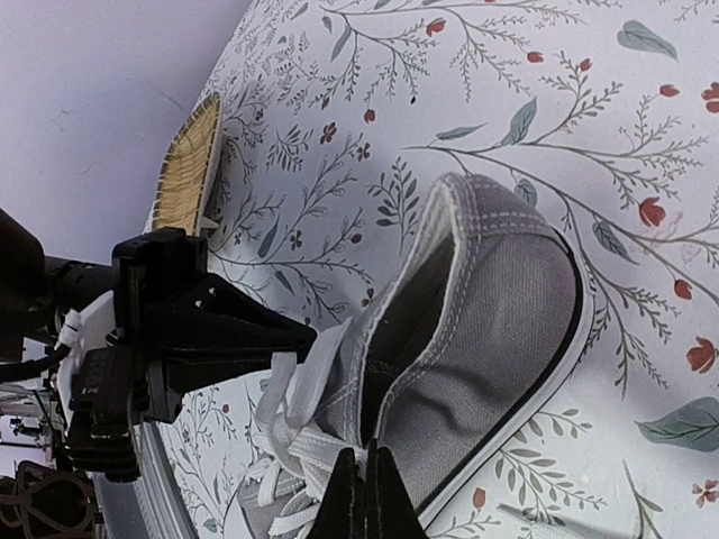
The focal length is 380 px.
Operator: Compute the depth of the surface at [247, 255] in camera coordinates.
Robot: 0.301 metres
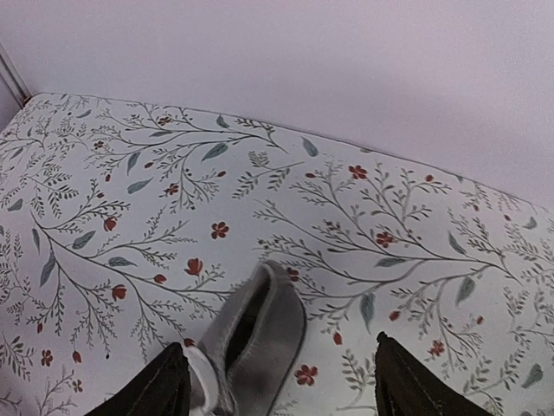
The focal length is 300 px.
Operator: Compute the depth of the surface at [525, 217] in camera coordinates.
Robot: 0.255 metres
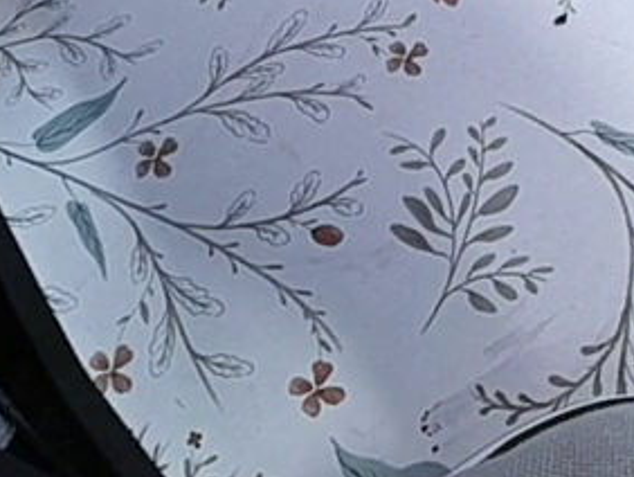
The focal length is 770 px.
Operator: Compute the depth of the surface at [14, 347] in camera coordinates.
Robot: 0.098 metres
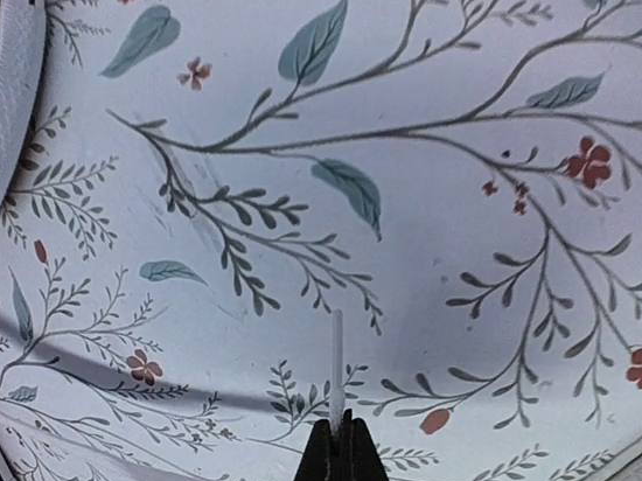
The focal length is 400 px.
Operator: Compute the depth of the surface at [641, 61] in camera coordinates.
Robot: 0.091 metres
